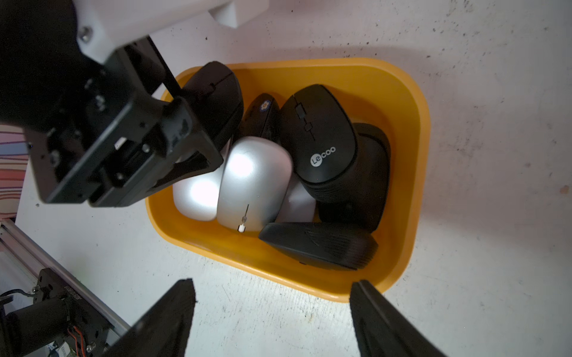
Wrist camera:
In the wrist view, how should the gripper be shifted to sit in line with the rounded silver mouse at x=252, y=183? 23 millimetres to the left, then 7 millimetres up
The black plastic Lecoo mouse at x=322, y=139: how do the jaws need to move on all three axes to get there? 35 millimetres to the right, then 43 millimetres up, then 91 millimetres forward
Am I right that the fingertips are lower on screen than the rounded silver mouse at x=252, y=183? yes
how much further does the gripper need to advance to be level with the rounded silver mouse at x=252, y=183 90 millimetres
